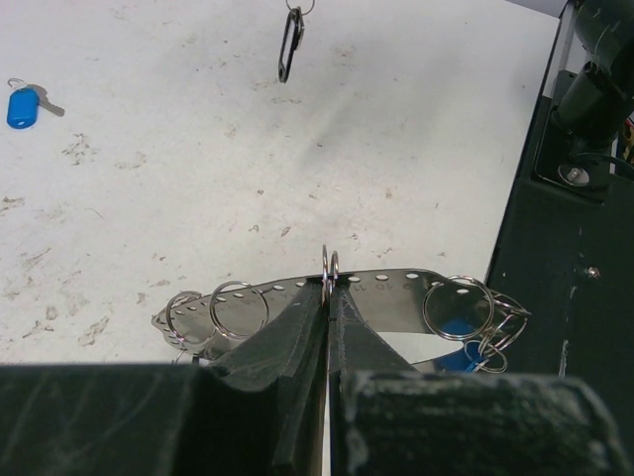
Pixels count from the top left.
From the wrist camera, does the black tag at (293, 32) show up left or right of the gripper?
left

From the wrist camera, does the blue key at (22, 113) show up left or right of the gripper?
left

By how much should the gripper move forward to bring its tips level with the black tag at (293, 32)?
roughly 41.5 centimeters

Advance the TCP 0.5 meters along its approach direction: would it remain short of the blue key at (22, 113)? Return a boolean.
false

